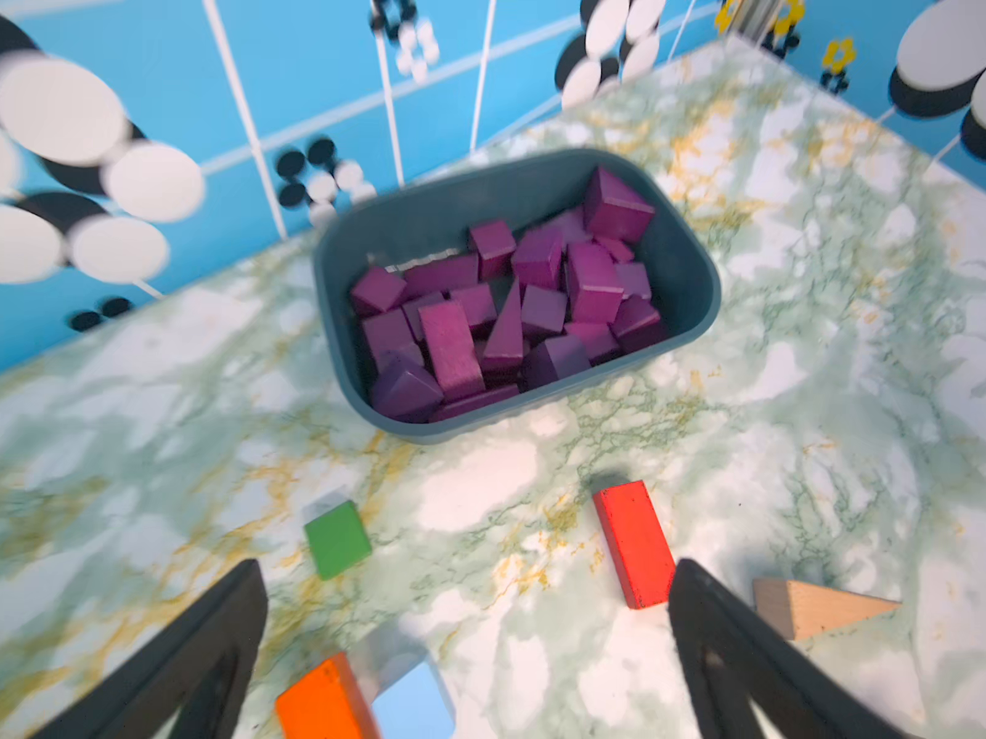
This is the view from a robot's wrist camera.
Q: how far from the storage bin seen at x=461, y=197 are the gripper tips right now
(Unit: m)
A: Approx. 0.262 metres.
